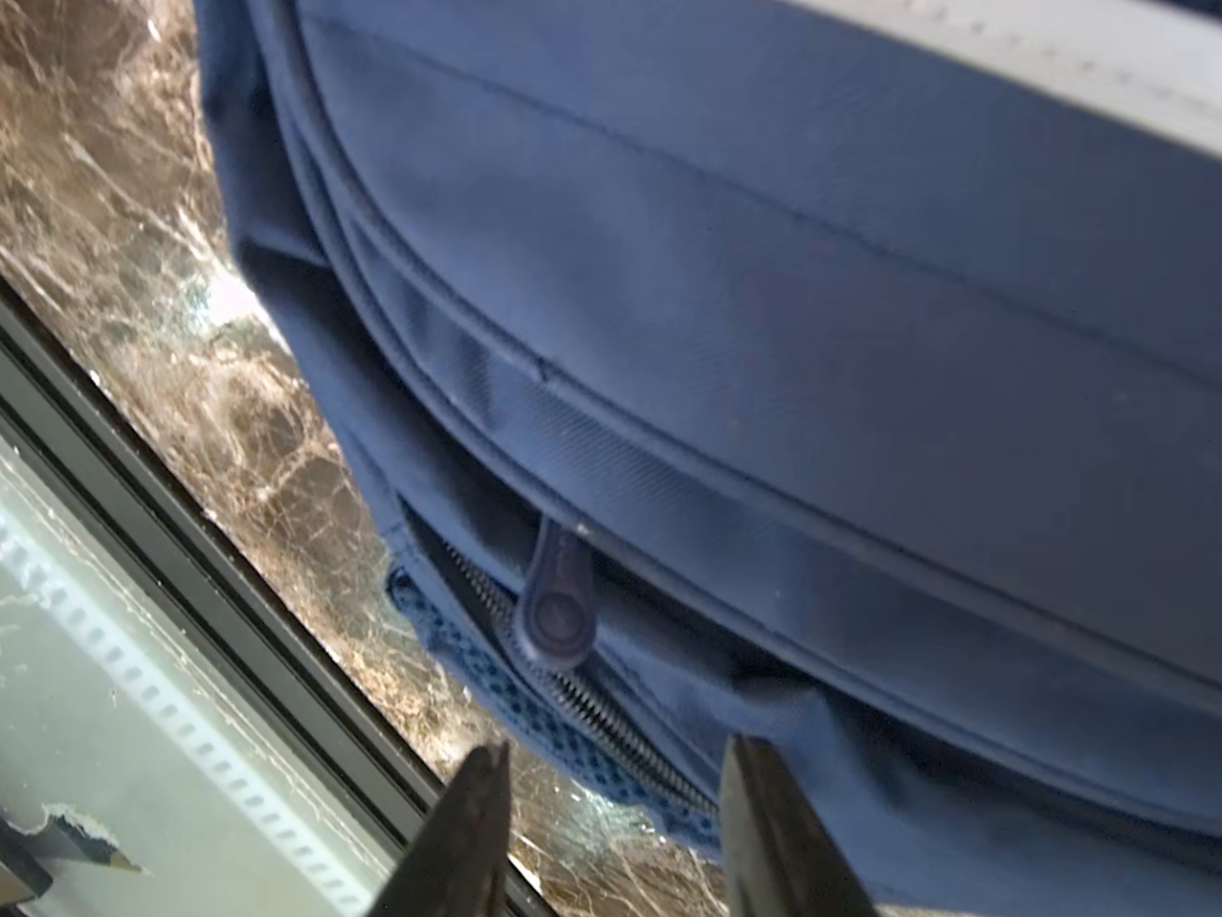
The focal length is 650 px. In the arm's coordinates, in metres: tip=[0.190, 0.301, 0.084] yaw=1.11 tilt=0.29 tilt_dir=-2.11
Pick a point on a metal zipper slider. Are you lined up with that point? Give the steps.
Metal zipper slider: pixel (555, 618)
Spot straight below the gripper: (708, 493)
Error right in the image ≈ -0.017 m
Error up in the image ≈ 0.009 m (as if seen from straight overhead; perspective puts the point's pixel below the landing spot)
Image right, in the arm's axes = (cos(yaw), sin(yaw)) = (cos(1.11), sin(1.11)) = (0.445, 0.896)
Image up, in the arm's axes = (-sin(yaw), cos(yaw)) = (-0.896, 0.445)
Move = error right * image right + error up * image up = -0.017 * (0.445, 0.896) + 0.009 * (-0.896, 0.445) = (-0.016, -0.011) m
Goal = tip + move = (0.190, 0.301) + (-0.016, -0.011) = (0.174, 0.290) m
Distance to move = sqrt((-0.016)^2 + (-0.011)^2) = 0.019 m
Lined up (within 0.02 m)? 0.019 < 0.02, so yes
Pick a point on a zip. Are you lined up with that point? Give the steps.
Zip: pixel (606, 718)
Spot straight below the gripper: (708, 493)
Error right in the image ≈ -0.012 m
Error up in the image ≈ -0.025 m
Image right, in the arm's axes = (cos(yaw), sin(yaw)) = (cos(1.11), sin(1.11)) = (0.445, 0.896)
Image up, in the arm's axes = (-sin(yaw), cos(yaw)) = (-0.896, 0.445)
Move = error right * image right + error up * image up = -0.012 * (0.445, 0.896) + (-0.025) * (-0.896, 0.445) = (0.017, -0.022) m
Goal = tip + move = (0.190, 0.301) + (0.017, -0.022) = (0.207, 0.279) m
Distance to move = sqrt(0.017^2 + (-0.022)^2) = 0.028 m
Lined up (within 0.02 m)? 0.028 >= 0.02, so no
